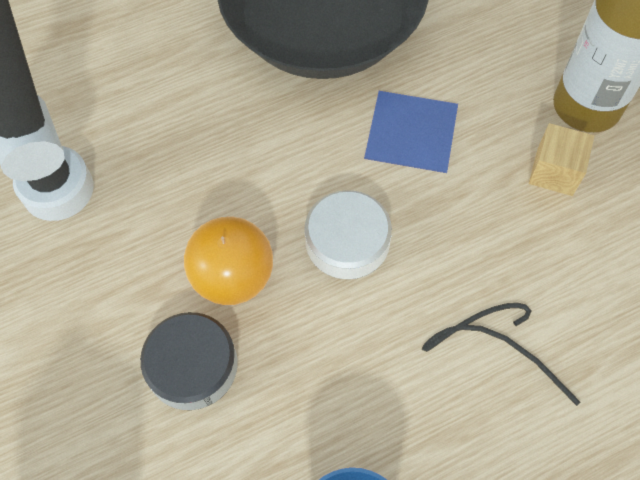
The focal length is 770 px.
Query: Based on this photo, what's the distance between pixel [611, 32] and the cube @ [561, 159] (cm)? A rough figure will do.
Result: Roughly 13 centimetres
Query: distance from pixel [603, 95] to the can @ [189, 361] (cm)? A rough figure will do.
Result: Roughly 48 centimetres
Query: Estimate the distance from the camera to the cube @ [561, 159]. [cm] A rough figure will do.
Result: Roughly 77 centimetres
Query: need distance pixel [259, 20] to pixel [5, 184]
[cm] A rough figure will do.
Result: Roughly 34 centimetres
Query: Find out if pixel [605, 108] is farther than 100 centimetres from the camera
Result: No
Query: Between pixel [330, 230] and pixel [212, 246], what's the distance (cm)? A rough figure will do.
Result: Roughly 12 centimetres
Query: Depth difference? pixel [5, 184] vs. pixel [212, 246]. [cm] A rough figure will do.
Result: Roughly 12 centimetres
